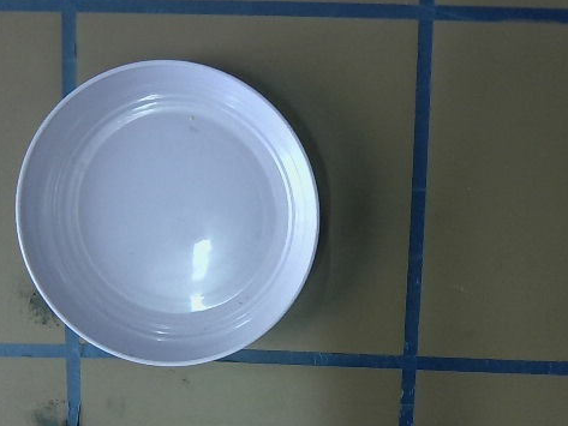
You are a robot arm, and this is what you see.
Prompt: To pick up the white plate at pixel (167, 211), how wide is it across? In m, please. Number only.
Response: 0.200

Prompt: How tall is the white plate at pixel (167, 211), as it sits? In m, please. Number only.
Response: 0.023

